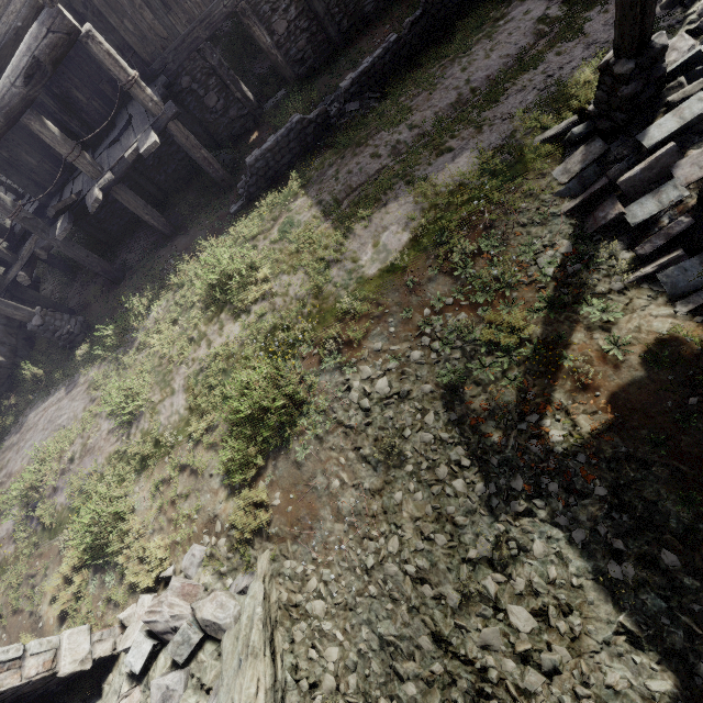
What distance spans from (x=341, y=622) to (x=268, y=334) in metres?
4.89

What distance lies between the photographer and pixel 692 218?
14.3 ft

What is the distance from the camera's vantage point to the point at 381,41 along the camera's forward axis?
9.98m

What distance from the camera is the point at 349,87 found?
28.5 feet

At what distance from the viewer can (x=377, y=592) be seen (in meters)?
4.55

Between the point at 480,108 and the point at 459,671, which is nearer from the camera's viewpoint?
the point at 459,671

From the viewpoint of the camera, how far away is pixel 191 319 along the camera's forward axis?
336 inches

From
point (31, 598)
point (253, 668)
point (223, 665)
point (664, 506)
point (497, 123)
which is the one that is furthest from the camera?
point (31, 598)

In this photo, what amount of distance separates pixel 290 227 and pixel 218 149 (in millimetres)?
5725

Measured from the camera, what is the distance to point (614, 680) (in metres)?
3.36

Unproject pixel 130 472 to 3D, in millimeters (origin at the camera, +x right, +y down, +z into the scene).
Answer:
(-4634, 2541, 7359)

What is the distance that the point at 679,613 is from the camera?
11.0 ft

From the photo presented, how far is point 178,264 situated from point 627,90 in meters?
9.50

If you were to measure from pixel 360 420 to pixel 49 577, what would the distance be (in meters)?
7.50

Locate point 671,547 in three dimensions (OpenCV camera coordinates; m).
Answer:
(3.24, 1.98, 3.55)

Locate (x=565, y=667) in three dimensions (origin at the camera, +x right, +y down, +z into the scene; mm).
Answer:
(2164, 3199, 3561)

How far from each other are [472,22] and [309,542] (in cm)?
1111

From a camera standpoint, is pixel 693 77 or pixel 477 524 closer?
pixel 477 524

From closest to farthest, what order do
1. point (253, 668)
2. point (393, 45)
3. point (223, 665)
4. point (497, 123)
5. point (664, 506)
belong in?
point (664, 506) → point (253, 668) → point (223, 665) → point (497, 123) → point (393, 45)

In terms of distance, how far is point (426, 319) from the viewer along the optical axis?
5.71 meters

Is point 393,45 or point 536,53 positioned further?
point 393,45

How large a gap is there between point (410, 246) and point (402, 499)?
4.32 meters

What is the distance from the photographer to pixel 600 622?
357 centimetres
